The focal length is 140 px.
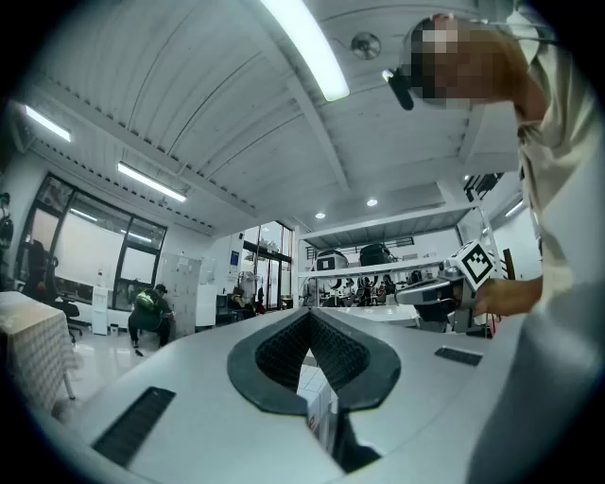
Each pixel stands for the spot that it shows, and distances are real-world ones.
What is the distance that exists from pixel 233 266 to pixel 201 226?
1.606 metres

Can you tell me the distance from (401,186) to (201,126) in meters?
2.876

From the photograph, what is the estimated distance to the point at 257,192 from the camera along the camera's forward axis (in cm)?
247.0

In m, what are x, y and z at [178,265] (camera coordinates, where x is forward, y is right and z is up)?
(2.567, -2.852, -0.560)

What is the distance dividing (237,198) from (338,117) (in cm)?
222.3

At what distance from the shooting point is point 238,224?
11.069ft

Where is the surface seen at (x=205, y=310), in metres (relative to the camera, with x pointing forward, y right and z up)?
(2.874, -2.434, -1.721)

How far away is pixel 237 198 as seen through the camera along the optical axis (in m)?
2.590

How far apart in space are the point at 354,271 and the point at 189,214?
397.0 centimetres

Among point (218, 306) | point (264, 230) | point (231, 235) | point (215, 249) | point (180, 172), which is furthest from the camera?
point (264, 230)

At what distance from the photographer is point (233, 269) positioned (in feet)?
14.325

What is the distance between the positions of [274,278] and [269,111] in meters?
6.093

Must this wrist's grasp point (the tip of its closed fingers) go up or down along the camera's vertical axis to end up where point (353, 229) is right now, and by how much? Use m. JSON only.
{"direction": "up", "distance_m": 0.165}

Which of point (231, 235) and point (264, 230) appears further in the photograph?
point (264, 230)

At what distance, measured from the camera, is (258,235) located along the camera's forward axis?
596.1 centimetres

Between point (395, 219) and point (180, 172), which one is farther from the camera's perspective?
point (180, 172)

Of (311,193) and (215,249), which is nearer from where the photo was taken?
(311,193)

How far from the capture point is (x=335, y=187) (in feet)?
7.633

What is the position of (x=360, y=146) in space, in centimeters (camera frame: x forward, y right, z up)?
(158.8, 71.6, 122.2)

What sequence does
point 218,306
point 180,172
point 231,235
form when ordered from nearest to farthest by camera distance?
point 180,172
point 218,306
point 231,235

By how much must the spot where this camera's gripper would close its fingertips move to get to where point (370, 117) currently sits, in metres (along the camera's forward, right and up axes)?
(1.099, 0.707, 1.410)

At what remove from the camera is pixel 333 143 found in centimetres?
158.2

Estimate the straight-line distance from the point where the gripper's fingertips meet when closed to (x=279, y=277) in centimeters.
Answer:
675.6

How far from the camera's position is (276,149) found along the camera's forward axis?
166.0cm

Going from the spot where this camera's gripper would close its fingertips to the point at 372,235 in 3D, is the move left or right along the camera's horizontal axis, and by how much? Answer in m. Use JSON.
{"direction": "right", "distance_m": 0.829}

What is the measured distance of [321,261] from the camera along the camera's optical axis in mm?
1655

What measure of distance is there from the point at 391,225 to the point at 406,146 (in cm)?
119.2
